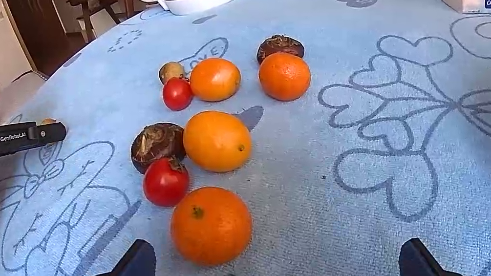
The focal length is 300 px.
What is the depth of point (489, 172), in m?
0.15
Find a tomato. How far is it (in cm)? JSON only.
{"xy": [165, 182], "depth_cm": 16.3}
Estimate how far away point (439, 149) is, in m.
0.17
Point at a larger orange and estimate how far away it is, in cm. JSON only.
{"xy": [211, 220], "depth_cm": 12.9}
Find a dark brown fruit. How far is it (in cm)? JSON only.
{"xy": [276, 44], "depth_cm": 25.5}
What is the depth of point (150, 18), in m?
0.45
